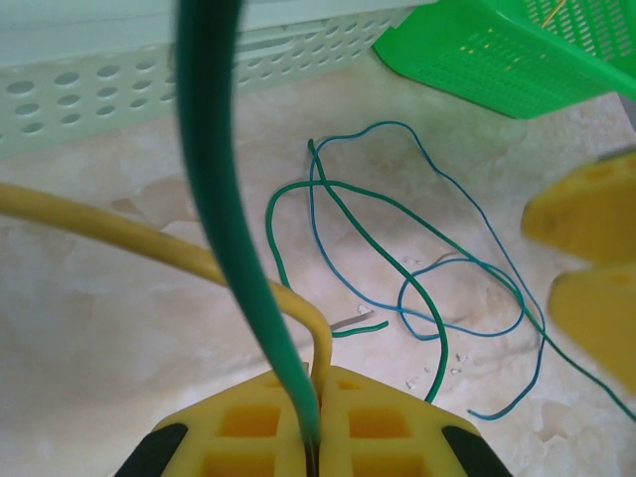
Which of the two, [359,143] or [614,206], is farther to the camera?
[359,143]

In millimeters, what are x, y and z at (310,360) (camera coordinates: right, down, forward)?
(0, 63, 209)

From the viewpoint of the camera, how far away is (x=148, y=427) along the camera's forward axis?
0.551ft

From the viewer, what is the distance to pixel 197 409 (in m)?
0.069

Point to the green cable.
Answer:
(214, 149)

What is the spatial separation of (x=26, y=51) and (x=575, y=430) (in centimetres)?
38.7

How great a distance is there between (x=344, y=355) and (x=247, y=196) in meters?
0.105

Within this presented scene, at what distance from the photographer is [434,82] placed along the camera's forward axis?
1.009 feet

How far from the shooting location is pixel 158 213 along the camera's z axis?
7.67 inches

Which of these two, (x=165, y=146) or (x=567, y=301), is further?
(x=165, y=146)

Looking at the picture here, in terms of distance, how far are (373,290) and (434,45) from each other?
0.551 feet

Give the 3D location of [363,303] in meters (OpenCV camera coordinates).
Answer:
(0.031, 0.037, 0.236)

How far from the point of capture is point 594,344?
0.309 feet

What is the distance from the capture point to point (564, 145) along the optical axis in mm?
402

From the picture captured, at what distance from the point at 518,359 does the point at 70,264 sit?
29.2 cm

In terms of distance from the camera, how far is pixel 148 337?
17.8 cm

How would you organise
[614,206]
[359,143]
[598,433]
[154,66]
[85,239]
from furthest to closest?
1. [598,433]
2. [359,143]
3. [85,239]
4. [154,66]
5. [614,206]

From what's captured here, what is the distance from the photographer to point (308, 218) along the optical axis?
234 mm
